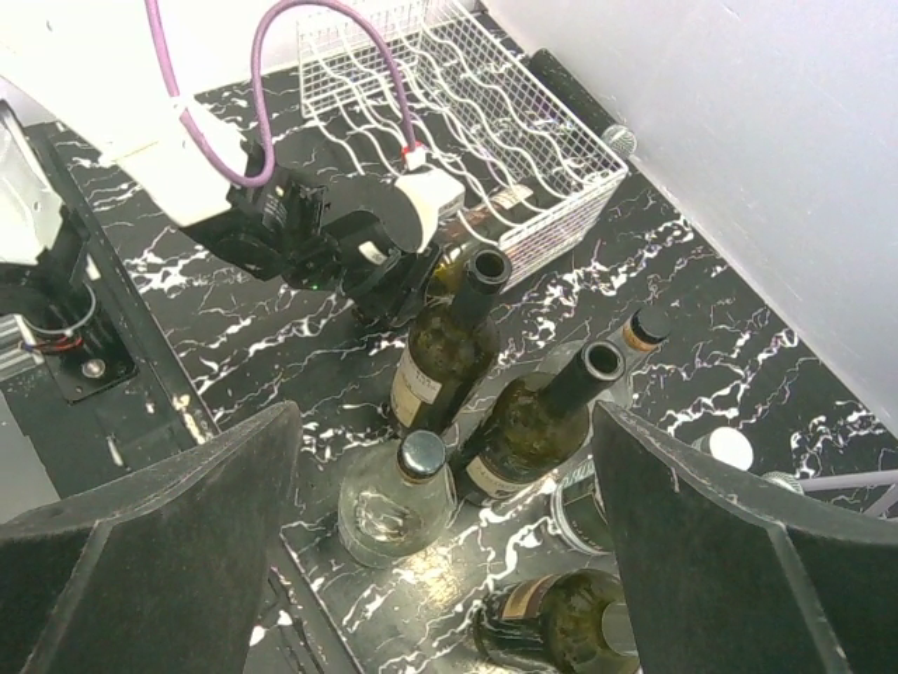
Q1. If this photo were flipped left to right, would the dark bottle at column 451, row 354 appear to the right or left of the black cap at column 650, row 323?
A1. Right.

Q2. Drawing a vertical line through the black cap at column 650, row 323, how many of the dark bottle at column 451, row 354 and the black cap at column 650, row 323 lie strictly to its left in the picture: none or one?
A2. One.

